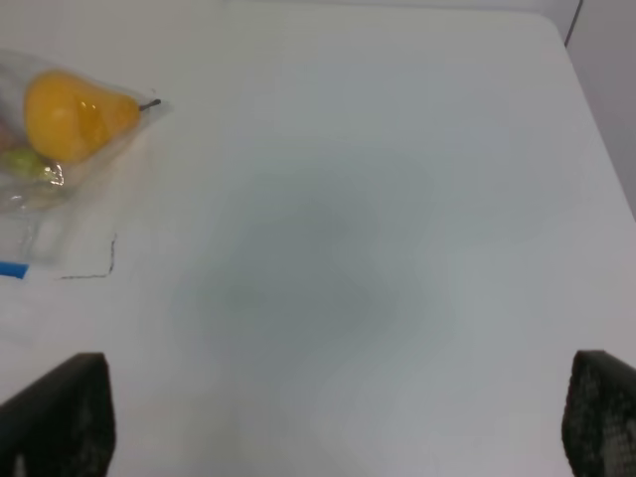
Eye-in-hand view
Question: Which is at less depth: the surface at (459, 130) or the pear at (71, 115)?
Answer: The pear at (71, 115).

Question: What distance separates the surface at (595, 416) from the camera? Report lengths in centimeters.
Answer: About 11.6 centimeters.

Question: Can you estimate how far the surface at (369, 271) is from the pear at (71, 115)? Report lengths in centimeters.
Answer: About 26.6 centimeters.

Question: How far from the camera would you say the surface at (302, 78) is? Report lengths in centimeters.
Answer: About 61.2 centimeters.

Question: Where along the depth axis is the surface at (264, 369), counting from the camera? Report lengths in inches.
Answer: About 15.9 inches.

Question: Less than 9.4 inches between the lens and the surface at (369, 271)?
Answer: No.

